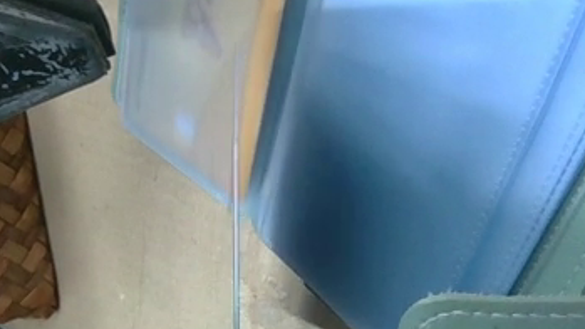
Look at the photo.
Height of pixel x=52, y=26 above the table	0.051 m
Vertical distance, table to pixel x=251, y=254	0.000 m
